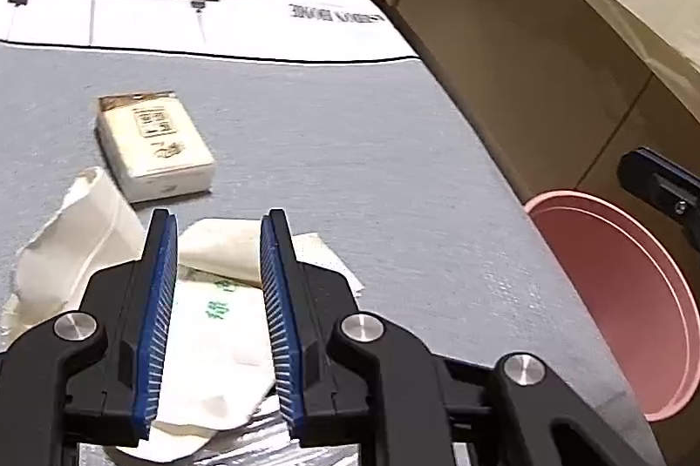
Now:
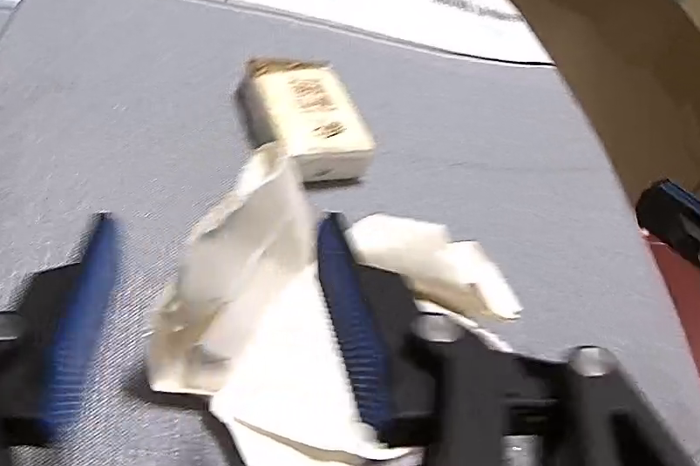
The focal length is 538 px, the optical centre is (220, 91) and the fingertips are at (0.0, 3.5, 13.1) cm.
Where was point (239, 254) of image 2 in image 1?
[69, 261]
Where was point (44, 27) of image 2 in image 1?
out of view
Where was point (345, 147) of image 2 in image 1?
[184, 164]
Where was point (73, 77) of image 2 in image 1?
out of view
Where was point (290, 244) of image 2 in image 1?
[121, 249]
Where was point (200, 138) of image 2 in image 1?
[62, 172]
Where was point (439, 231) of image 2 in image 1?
[261, 225]
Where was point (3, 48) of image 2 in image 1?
out of view
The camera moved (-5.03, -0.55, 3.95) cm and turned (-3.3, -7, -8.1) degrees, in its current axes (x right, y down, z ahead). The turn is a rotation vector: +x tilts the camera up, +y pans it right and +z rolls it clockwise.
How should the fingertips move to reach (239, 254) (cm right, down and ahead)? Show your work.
Match in image 1: (69, 261)
Lens distortion: too large to triangulate
Estimated depth ≈ 17.4 cm
Right of the camera ≈ 0.6 cm
Down from the camera ≈ 5.5 cm
Offset = (right, down, depth) − fingertips = (0.6, 5.5, 17.4) − (0.0, 3.5, 13.1) = (0.6, 2.0, 4.3) cm
Between the fingers? no
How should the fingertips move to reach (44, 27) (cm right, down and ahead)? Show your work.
Match in image 1: out of view, so can't triangulate
Estimated depth ≈ 30.2 cm
Right of the camera ≈ -10.3 cm
Down from the camera ≈ -3.7 cm
Offset = (right, down, depth) − fingertips = (-10.3, -3.7, 30.2) − (0.0, 3.5, 13.1) = (-10.3, -7.2, 17.1) cm
Between the fingers? no
